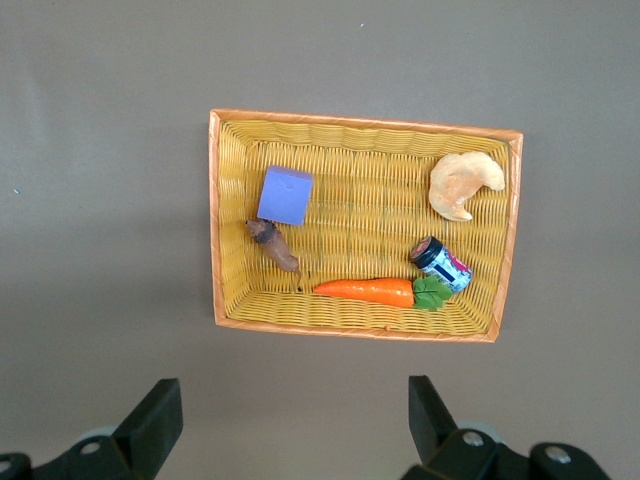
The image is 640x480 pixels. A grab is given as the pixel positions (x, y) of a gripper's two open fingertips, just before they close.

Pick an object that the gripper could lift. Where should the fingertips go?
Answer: [[243, 214], [309, 225]]

